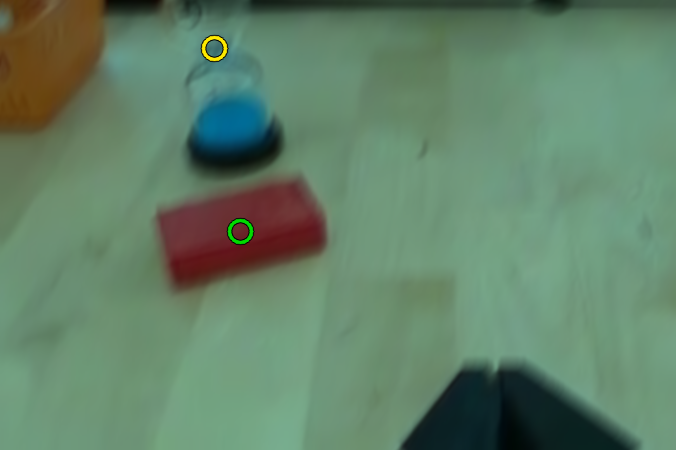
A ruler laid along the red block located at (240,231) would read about 6.2 cm.
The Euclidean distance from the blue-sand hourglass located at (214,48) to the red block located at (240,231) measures 9.1 cm.
